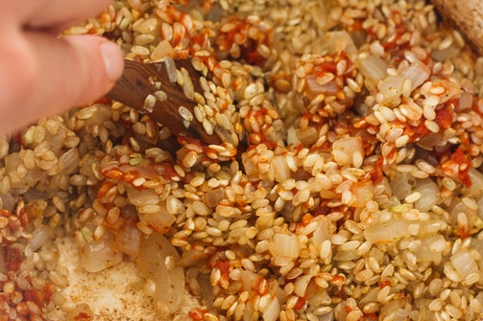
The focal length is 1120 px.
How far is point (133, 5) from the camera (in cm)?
49.0
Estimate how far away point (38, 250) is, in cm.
46.3
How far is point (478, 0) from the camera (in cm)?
50.4
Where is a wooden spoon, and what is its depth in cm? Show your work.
Location: (159, 106)
Endpoints: (125, 70), (223, 141)
Span in pixels = √((223 - 125)² + (141 - 70)²) = 121 px
Actual span ≈ 4.8 cm
Depth = focal length × actual span / span in pixels = 1120 × 4.8 / 121 = 44.4 cm
